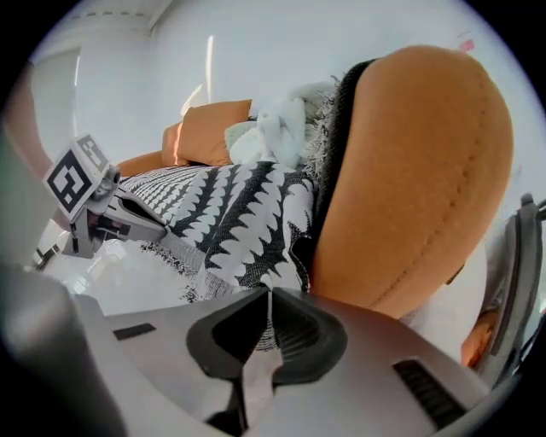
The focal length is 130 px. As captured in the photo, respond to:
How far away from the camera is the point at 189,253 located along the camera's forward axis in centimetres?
15.8

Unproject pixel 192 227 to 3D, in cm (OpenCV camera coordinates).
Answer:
(-12.6, 0.6, 18.4)

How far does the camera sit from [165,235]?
17.3 centimetres

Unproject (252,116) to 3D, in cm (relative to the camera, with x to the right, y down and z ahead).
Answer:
(-9.8, -51.6, 51.1)

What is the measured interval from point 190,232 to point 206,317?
15.6 centimetres

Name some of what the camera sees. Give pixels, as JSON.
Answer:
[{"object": "orange sofa", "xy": [418, 171]}, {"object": "blanket", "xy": [239, 213]}]

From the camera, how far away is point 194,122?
2.048 ft

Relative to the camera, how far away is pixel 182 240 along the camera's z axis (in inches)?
6.69

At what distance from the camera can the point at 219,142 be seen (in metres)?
0.586

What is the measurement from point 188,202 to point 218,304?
208 mm

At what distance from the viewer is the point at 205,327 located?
0.157 feet

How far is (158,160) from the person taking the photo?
2.714ft

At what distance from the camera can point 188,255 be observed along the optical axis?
15.8 centimetres

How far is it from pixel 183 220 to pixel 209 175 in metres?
0.099
